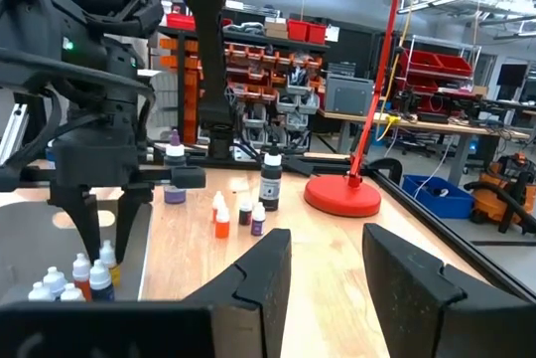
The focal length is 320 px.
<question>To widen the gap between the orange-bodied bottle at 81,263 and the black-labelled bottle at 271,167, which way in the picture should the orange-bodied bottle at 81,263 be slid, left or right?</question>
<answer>left</answer>
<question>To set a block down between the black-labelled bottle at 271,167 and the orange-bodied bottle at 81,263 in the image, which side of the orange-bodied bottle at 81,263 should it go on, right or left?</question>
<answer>right</answer>
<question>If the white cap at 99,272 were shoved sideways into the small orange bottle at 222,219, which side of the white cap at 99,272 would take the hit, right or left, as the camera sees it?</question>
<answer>right</answer>
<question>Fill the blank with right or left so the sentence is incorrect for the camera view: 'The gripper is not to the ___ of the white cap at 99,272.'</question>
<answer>right</answer>
